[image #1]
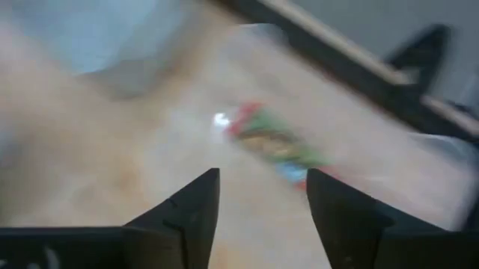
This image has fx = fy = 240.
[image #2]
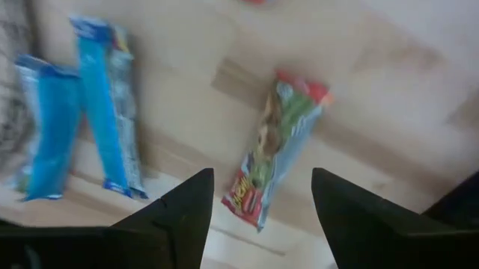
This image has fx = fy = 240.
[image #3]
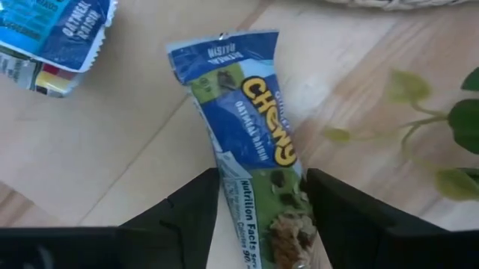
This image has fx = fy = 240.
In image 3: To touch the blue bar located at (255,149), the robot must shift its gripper 0.5cm left, 2.0cm up and 1.5cm back.
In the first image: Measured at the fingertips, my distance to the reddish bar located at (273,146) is 14.7cm.
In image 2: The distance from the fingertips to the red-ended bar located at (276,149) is 7.8cm.
